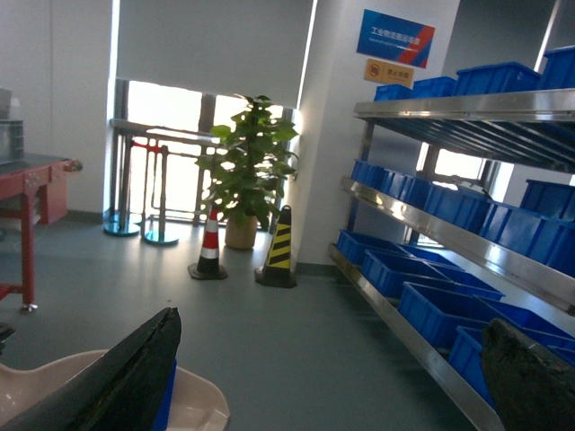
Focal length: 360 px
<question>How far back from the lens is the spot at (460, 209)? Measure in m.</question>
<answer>Looks like 1.69 m.</answer>
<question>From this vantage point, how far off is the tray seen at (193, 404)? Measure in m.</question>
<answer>Maybe 0.37 m.</answer>
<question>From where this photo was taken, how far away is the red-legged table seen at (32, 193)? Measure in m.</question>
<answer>Maybe 2.02 m.</answer>
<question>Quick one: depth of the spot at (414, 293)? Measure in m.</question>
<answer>The camera is 1.97 m from the spot at (414, 293).</answer>
